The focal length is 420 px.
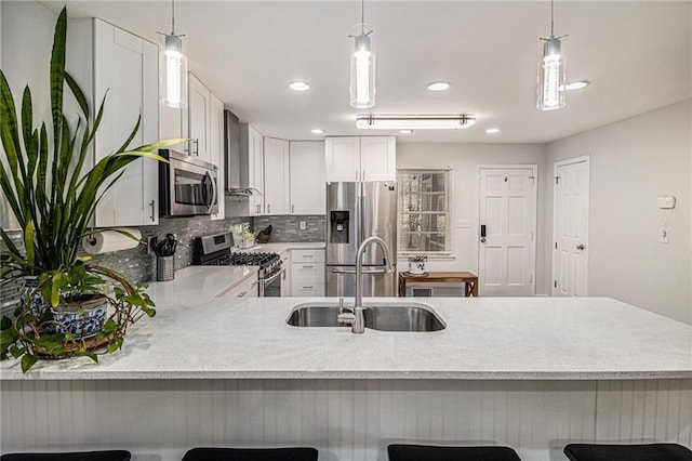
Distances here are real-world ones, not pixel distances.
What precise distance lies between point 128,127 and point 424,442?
2070 millimetres

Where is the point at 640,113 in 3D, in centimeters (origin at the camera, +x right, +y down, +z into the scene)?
(285, -113, 407)

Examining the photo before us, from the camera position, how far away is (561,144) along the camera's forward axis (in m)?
5.64

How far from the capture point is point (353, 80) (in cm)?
154

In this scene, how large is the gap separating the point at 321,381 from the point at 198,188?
6.13ft

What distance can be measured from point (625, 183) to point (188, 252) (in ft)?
14.3

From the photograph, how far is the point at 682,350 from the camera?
1.42 metres

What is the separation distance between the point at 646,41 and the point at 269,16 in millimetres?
2060

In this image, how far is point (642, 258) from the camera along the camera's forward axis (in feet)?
13.4

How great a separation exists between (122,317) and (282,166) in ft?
13.5

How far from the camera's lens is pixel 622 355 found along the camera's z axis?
1365 millimetres

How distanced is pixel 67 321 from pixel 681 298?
175 inches

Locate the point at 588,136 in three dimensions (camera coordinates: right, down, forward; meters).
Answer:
(2.88, -1.11, 5.00)

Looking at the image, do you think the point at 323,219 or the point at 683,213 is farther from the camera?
the point at 323,219

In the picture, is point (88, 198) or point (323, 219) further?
point (323, 219)

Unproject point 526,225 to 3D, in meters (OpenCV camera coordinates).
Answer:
(2.60, -0.07, 6.10)

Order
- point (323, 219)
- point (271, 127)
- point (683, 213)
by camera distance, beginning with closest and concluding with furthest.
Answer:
point (683, 213), point (271, 127), point (323, 219)

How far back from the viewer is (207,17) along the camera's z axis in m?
2.05

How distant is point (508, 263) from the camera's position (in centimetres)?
611

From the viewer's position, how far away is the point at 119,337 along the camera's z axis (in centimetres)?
142

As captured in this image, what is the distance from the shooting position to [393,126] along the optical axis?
14.9 feet

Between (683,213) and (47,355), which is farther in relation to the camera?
(683,213)

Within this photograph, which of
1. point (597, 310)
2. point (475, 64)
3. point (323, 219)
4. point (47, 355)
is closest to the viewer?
point (47, 355)
